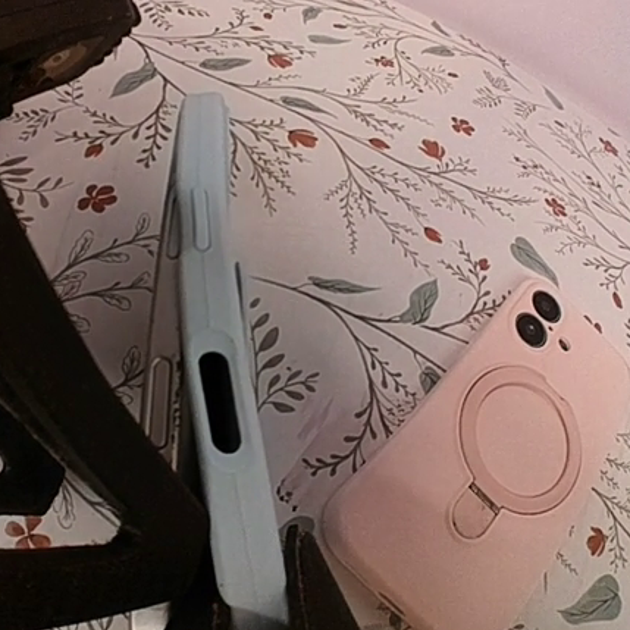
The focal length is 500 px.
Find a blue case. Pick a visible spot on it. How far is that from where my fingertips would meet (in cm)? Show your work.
Where the fingertips would meet: pixel (259, 553), depth: about 9.3 cm
Blue case: pixel (232, 464), depth: about 8.0 cm
Forward = object depth - fingertip depth = 8.0 - 9.3 = -1.3 cm
Right of the fingertips: about -0.5 cm
Down from the fingertips: about -2.5 cm
Distance = sqrt(forward^2 + right^2 + down^2) = sqrt((-1.3)^2 + (-0.5)^2 + (-2.5)^2) = 2.9 cm
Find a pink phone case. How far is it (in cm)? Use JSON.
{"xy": [451, 523], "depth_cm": 13.9}
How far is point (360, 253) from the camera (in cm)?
20.7
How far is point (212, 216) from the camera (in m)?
0.110
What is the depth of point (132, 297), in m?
0.181
